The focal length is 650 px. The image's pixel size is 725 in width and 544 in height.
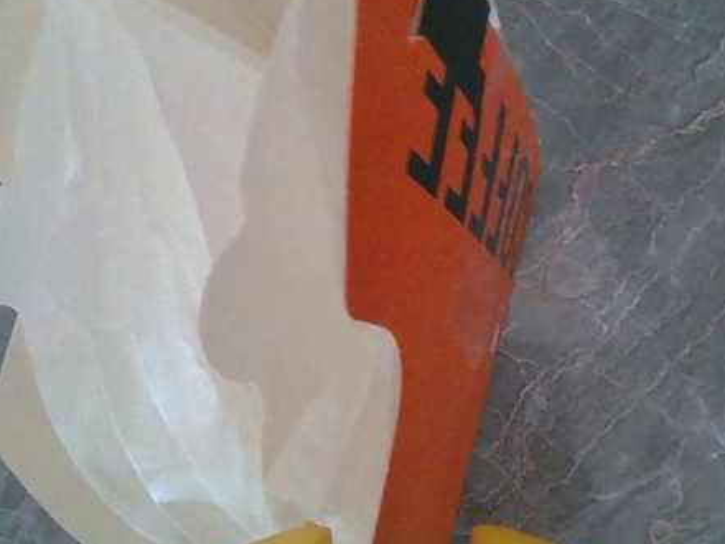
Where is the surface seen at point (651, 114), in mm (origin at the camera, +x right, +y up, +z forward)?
(80, 44, 177)

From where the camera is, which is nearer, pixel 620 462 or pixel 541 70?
pixel 620 462

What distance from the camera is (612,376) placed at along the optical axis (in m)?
0.168

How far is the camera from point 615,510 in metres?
0.162

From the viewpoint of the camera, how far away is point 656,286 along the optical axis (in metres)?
0.169

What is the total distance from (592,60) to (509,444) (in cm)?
11.1

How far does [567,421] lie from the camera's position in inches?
6.64

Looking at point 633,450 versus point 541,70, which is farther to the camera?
point 541,70

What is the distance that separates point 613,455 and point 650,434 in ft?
0.036

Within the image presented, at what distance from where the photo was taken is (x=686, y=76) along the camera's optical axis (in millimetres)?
176

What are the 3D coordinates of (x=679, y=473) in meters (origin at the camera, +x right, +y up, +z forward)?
(0.083, -0.053, 0.160)

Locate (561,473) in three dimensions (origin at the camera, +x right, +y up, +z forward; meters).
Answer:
(0.053, -0.054, 0.167)

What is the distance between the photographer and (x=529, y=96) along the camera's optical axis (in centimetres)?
18.5

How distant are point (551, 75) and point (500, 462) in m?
0.110

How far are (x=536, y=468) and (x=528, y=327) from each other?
0.038 meters

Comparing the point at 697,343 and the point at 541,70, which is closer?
the point at 697,343

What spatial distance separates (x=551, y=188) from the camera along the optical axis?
0.590 ft

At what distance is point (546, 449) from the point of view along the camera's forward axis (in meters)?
0.169

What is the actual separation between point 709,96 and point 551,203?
0.052 metres

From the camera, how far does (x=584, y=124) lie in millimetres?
181
